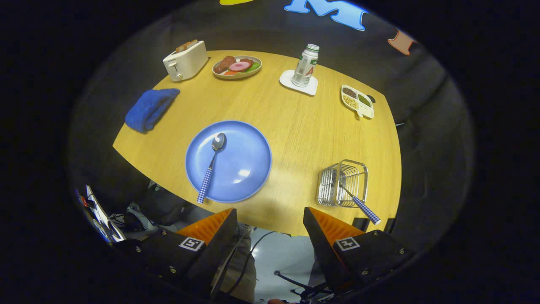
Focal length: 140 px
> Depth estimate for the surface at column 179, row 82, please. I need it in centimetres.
~40.3 centimetres
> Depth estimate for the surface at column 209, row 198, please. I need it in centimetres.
~26.4 centimetres
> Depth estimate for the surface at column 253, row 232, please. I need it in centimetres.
~104.0 centimetres
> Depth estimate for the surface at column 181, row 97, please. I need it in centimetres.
~37.5 centimetres
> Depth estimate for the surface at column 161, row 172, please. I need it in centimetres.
~29.0 centimetres
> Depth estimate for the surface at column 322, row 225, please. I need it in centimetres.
~10.4 centimetres
